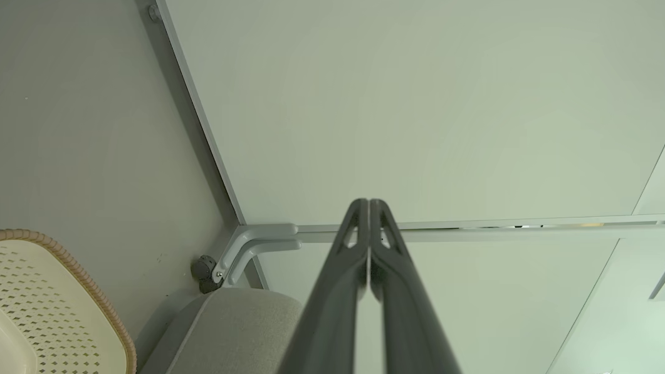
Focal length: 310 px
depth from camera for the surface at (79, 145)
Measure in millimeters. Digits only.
584

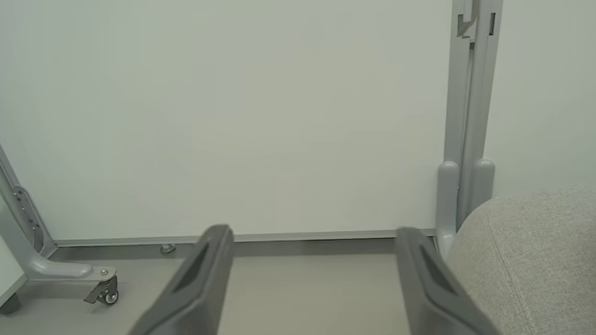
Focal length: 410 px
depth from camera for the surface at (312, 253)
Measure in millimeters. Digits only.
1004

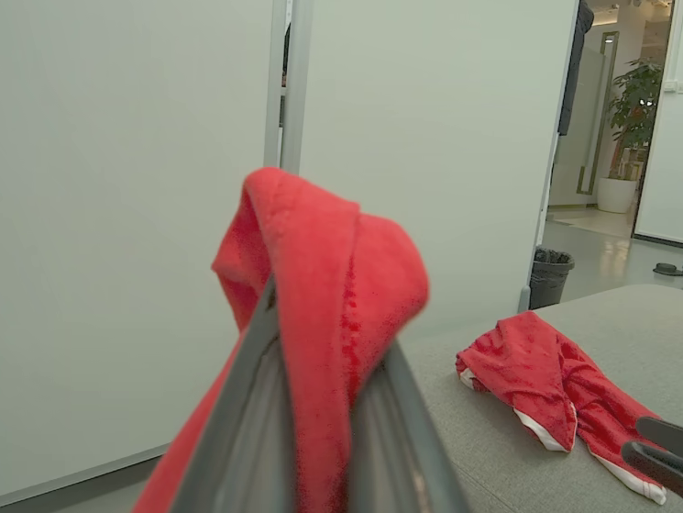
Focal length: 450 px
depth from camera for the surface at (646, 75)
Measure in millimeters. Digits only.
4064

